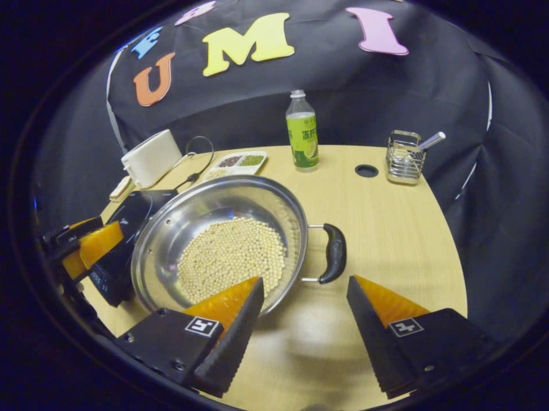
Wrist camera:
does the camera sit more than 4.3 centimeters from point (193, 319)
Yes or no? -> yes
does the camera sit more than 20 centimeters from point (353, 108)
Yes or no? -> yes
does the camera sit more than 11 centimeters from point (286, 298)
Yes or no? -> yes
